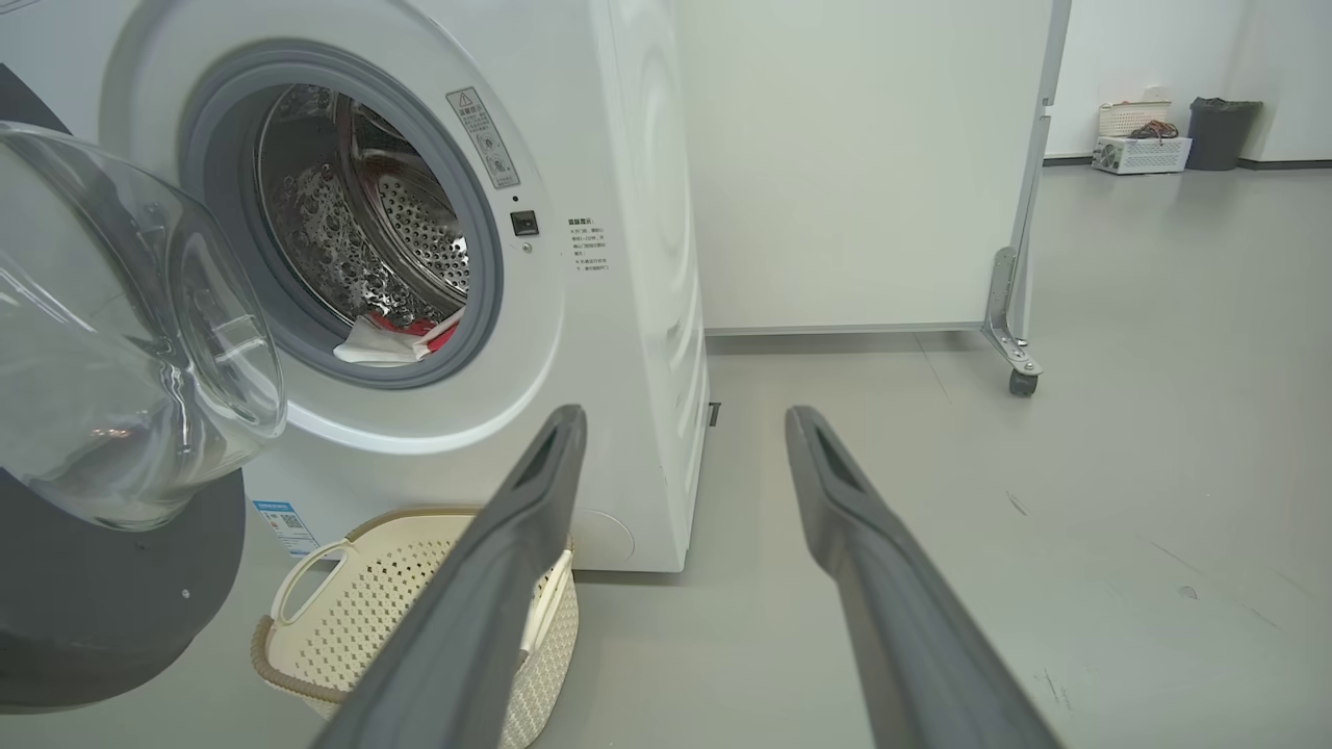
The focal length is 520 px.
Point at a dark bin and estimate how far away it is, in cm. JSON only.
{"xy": [1222, 131], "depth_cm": 203.9}
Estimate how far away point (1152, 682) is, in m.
0.51
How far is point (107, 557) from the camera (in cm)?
31.3
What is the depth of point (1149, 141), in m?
2.18
